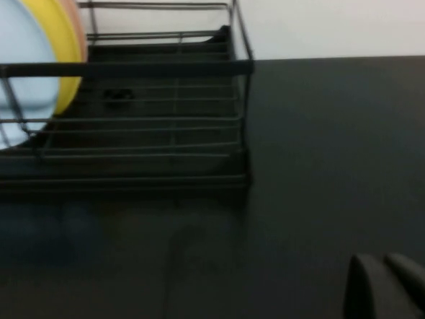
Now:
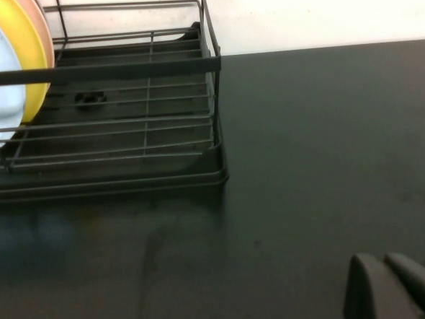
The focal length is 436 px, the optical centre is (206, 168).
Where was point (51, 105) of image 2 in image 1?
[80, 99]
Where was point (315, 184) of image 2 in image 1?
[341, 193]
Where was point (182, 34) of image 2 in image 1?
[211, 36]
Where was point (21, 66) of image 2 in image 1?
[56, 59]
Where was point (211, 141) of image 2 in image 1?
[238, 144]
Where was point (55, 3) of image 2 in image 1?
[87, 0]
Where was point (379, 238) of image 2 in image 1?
[406, 251]
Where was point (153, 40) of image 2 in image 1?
[182, 41]
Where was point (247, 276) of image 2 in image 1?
[271, 280]
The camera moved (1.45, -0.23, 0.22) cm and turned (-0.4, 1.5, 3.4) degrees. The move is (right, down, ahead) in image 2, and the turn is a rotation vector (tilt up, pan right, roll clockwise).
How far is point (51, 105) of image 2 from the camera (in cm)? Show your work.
Match in image 1: (80, 99)
Lens distortion: small
Corrected for the turn = (80, 99) rotated by (0.4, -1.5, -3.4) degrees = (63, 103)
Disparity in x = 63 - 51 = 12 px
Pixels from centre = 63 - 206 = -143 px
Depth = (focal length * move right - pixels from centre * move ahead) / disparity = (436 * 1.45 - (-143) * 0.22) / 12 = (632.2 - (-31.46)) / 12 = 663.66 / 12 = 55.3 cm
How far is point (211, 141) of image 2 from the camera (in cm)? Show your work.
Match in image 1: (238, 144)
Lens distortion: small
Corrected for the turn = (238, 144) rotated by (0.4, -1.5, -3.4) degrees = (225, 139)
Disparity in x = 225 - 211 = 14 px
Pixels from centre = 225 - 206 = 19 px
Depth = (focal length * move right - pixels from centre * move ahead) / disparity = (436 * 1.45 - 19 * 0.22) / 14 = (632.2 - 4.18) / 14 = 628.02 / 14 = 44.9 cm
